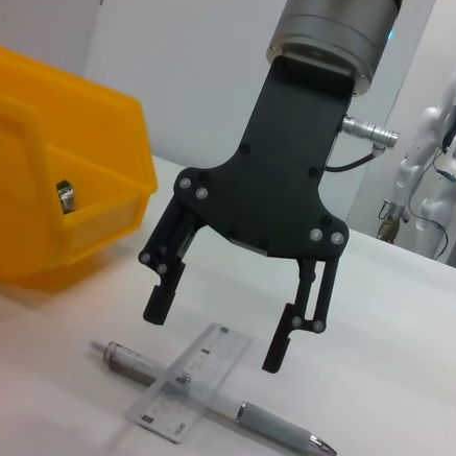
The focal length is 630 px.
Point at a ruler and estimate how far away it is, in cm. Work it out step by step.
Position in the image: (174, 403)
Edges: (171, 365), (212, 396)
Apparent size = sqrt((212 - 171)**2 + (396 - 365)**2) = 51 px
True size ~ 3.1 cm
Distance from the camera = focal length * true size / apparent size = 630 * 3.1 / 51 = 38.3 cm
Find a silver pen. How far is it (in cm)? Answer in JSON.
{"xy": [123, 361], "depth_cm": 36.1}
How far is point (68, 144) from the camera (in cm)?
50.8
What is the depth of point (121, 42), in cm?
83.4
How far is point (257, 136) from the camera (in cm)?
30.2
